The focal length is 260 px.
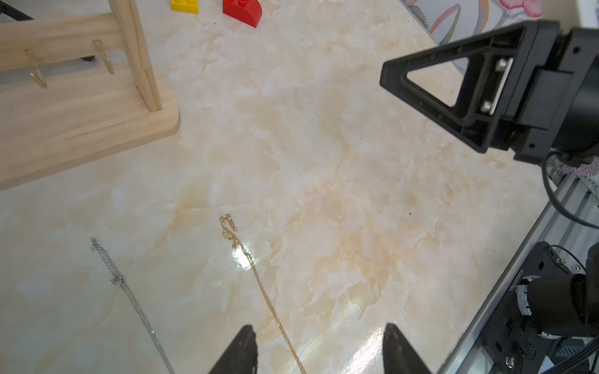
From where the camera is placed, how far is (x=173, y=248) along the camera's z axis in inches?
9.73

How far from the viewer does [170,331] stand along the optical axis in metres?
0.222

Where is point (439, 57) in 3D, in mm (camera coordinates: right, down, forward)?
(82, -70, 146)

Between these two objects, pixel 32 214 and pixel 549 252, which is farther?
pixel 549 252

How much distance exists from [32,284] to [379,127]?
0.387 meters

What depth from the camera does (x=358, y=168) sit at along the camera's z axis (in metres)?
0.335

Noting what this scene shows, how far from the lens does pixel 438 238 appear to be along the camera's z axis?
12.82 inches

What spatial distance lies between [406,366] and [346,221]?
0.234 meters

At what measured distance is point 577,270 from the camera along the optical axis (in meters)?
0.357

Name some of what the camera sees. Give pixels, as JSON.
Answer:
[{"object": "gold necklace", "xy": [261, 284]}]

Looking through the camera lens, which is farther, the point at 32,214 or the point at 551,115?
the point at 32,214

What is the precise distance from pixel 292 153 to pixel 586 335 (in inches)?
14.39

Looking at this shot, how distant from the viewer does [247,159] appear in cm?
30.0

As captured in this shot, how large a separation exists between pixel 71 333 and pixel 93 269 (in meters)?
0.044

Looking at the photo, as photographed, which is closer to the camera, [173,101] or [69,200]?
[69,200]

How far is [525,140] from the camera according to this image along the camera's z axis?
0.132 metres

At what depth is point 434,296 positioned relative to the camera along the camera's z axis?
0.292 metres

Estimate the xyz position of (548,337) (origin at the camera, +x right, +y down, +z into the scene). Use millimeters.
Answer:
(302, 172, 289)
